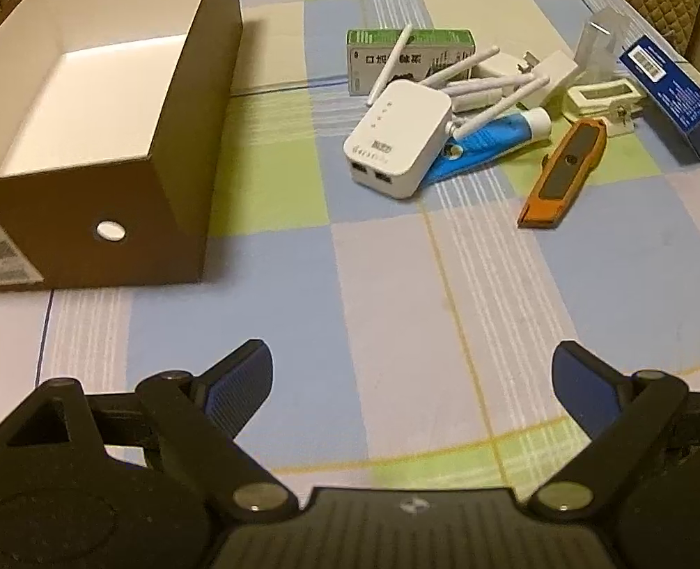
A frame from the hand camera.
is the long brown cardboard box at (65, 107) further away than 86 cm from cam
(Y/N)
N
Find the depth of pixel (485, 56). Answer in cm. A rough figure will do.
43
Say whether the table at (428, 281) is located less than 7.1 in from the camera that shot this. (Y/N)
N
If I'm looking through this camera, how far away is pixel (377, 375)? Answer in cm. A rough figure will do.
31
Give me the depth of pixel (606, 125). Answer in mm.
414
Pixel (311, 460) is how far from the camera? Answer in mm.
284
